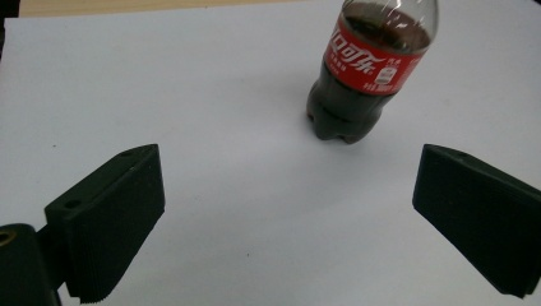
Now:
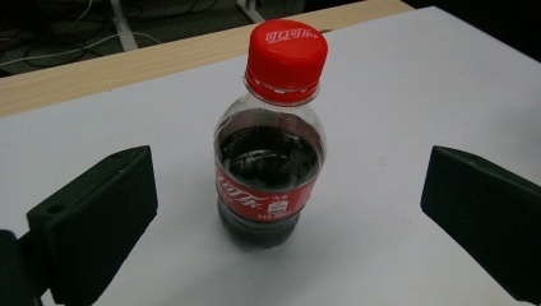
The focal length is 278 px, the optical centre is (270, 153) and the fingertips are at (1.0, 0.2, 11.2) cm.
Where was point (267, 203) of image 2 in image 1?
[380, 67]
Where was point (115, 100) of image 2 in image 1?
[212, 14]
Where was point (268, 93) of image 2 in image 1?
out of view
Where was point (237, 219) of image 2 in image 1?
[339, 94]
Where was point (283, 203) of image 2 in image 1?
[393, 71]
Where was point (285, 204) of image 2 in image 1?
[392, 73]
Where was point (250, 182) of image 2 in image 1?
[374, 43]
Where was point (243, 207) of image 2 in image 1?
[354, 73]
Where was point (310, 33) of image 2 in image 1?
out of view
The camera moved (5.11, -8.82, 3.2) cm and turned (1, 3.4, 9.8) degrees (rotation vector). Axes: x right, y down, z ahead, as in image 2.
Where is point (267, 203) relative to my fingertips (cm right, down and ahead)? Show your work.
Same point in image 1: (380, 67)
Lens distortion: small
Without the rotation = (380, 67) rotated by (-1, -3.4, -9.8) degrees = (346, 58)
Disparity in y = 58 - 203 = -145 px
Pixels from centre = 58 - 153 = -95 px
Depth = (focal length · move down - pixels from centre · move ahead) / disparity = (278 · (-8.82) - (-95) · 3.2) / (-145) = (-2451.96 - (-304)) / (-145) = -2147.96 / (-145) = 14.8 cm
Right of the camera = (x - centre x) · depth / focal length = (267 - 270) · 14.8 / 278 = -0.2 cm
Down from the camera = (y - centre y) · depth / focal length = (203 - 153) · 14.8 / 278 = 2.7 cm
From the fingertips = (right, down, depth) - fingertips = (-0.2, 2.7, 14.8) - (1.0, 0.2, 11.2) = (-1.2, 2.5, 3.6) cm
If I closed now, would that point be between the fingertips? no
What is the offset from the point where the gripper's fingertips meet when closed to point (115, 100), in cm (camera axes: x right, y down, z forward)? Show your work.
Same point in image 1: (212, 14)
Lens distortion: small
Without the rotation = (212, 14) rotated by (-1, -3.4, -9.8) degrees = (172, 31)
Disparity in y = 31 - 100 = -69 px
Pixels from centre = 31 - 153 = -122 px
Depth = (focal length · move down - pixels from centre · move ahead) / disparity = (278 · (-8.82) - (-122) · 3.2) / (-69) = (-2451.96 - (-390.4)) / (-69) = -2061.56 / (-69) = 29.9 cm
Right of the camera ≈ -16.8 cm
Down from the camera ≈ -5.8 cm
From the fingertips = (right, down, depth) - fingertips = (-16.8, -5.8, 29.9) - (1.0, 0.2, 11.2) = (-17.8, -6.0, 18.7) cm
If I closed now, would that point be between the fingertips? no
